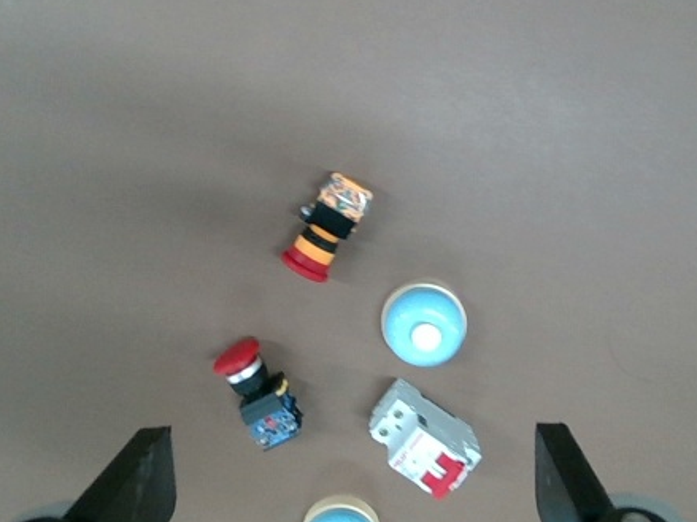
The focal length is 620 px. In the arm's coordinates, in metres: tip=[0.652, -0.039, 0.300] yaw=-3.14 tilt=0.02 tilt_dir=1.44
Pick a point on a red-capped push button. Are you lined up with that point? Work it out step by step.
Red-capped push button: at (256, 394)
Where the gripper would land: (377, 234)
Gap right in the image ≈ -0.092 m
Gap up in the image ≈ -0.117 m
Image right, in the arm's axes = (cos(yaw), sin(yaw)) = (cos(-3.14), sin(-3.14)) = (-1.000, -0.002)
Image up, in the arm's axes = (-sin(yaw), cos(yaw)) = (0.002, -1.000)
Move = gap right * image right + gap up * image up = -0.092 * (-1.000, -0.002) + (-0.117) * (0.002, -1.000) = (0.092, 0.117) m
Goal = tip + move = (0.652, -0.039) + (0.092, 0.117) = (0.744, 0.078) m
Length of the move = sqrt(0.092^2 + 0.117^2) = 0.149 m
Lined up (within 0.02 m)? 0.149 >= 0.02, so no
